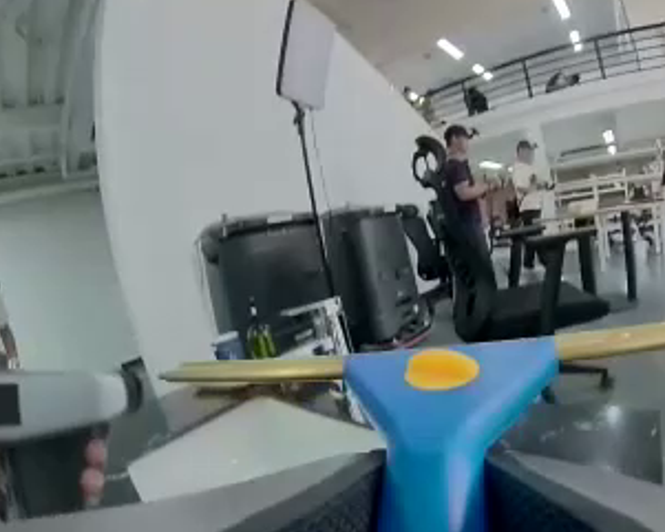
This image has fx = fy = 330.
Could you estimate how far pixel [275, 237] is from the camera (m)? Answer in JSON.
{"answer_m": 1.73}

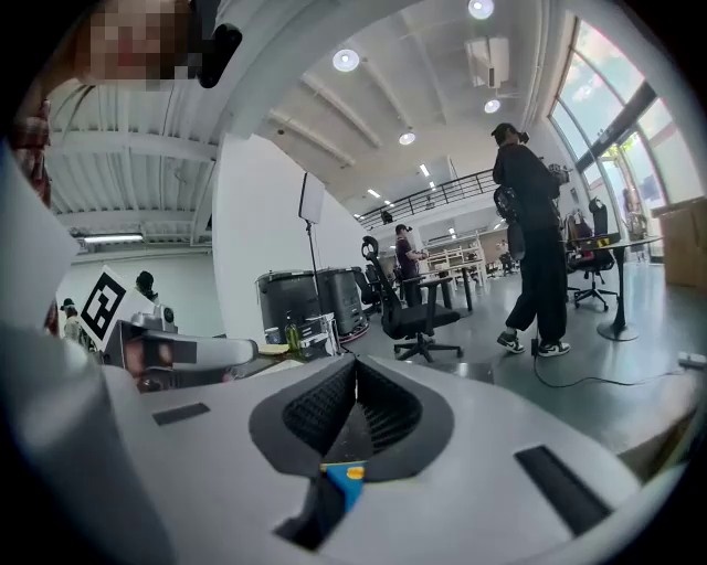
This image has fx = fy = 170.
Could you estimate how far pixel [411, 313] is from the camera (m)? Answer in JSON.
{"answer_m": 1.35}

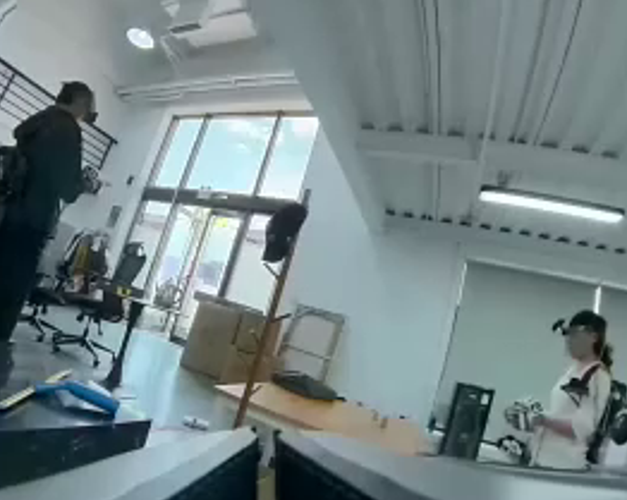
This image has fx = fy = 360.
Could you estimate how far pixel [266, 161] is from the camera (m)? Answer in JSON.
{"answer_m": 5.62}

